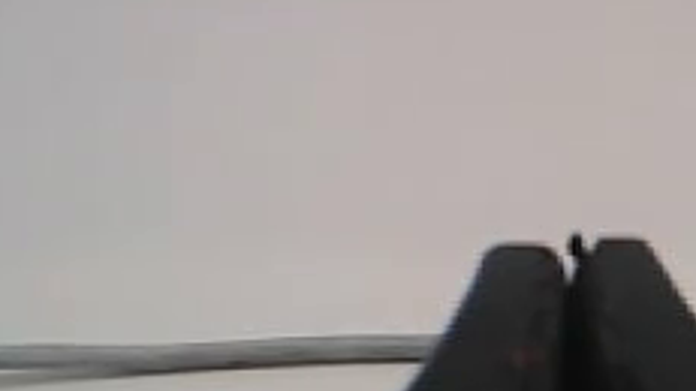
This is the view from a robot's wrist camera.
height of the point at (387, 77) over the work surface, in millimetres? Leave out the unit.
0

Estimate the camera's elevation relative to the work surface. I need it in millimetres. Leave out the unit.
281

